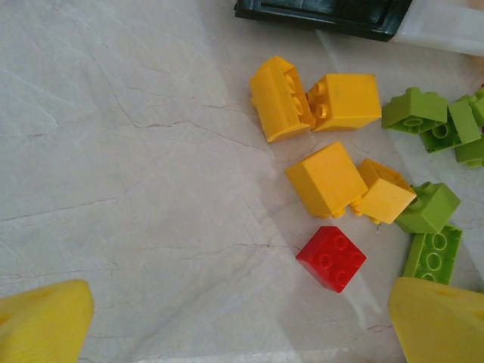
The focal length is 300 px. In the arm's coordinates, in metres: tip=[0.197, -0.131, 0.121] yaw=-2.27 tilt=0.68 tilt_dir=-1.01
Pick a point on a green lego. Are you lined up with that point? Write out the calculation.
Green lego: pixel (414, 113)
Going straight down, the gripper lands at: (199, 266)
Offset right in the image: about 0.146 m
Offset up in the image: about 0.104 m
Image right, in the arm's axes = (cos(yaw), sin(yaw)) = (cos(-2.27), sin(-2.27)) = (-0.644, -0.765)
Image up, in the arm's axes = (-sin(yaw), cos(yaw)) = (0.765, -0.644)
Move = offset right * image right + offset up * image up = 0.146 * (-0.644, -0.765) + 0.104 * (0.765, -0.644) = (-0.014, -0.179) m
New position = tip + move = (0.197, -0.131) + (-0.014, -0.179) = (0.183, -0.310) m
Length of the move = sqrt((-0.014)^2 + (-0.179)^2) = 0.180 m
Lined up (within 0.02 m)? 0.180 >= 0.02, so no
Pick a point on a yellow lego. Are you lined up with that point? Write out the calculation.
Yellow lego: pixel (327, 181)
Going straight down, the gripper lands at: (199, 266)
Offset right in the image: about 0.076 m
Offset up in the image: about 0.053 m
Image right, in the arm's axes = (cos(yaw), sin(yaw)) = (cos(-2.27), sin(-2.27)) = (-0.644, -0.765)
Image up, in the arm's axes = (-sin(yaw), cos(yaw)) = (0.765, -0.644)
Move = offset right * image right + offset up * image up = 0.076 * (-0.644, -0.765) + 0.053 * (0.765, -0.644) = (-0.008, -0.092) m
New position = tip + move = (0.197, -0.131) + (-0.008, -0.092) = (0.189, -0.223) m
Length of the move = sqrt((-0.008)^2 + (-0.092)^2) = 0.092 m
Lined up (within 0.02 m)? 0.092 >= 0.02, so no
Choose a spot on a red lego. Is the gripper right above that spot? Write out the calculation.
Red lego: pixel (330, 256)
Going straight down, the gripper lands at: (199, 266)
Offset right in the image: about 0.081 m
Offset up in the image: about 0.006 m
Image right, in the arm's axes = (cos(yaw), sin(yaw)) = (cos(-2.27), sin(-2.27)) = (-0.644, -0.765)
Image up, in the arm's axes = (-sin(yaw), cos(yaw)) = (0.765, -0.644)
Move = offset right * image right + offset up * image up = 0.081 * (-0.644, -0.765) + 0.006 * (0.765, -0.644) = (-0.048, -0.066) m
New position = tip + move = (0.197, -0.131) + (-0.048, -0.066) = (0.149, -0.197) m
Length of the move = sqrt((-0.048)^2 + (-0.066)^2) = 0.082 m
Lined up (within 0.02 m)? 0.082 >= 0.02, so no
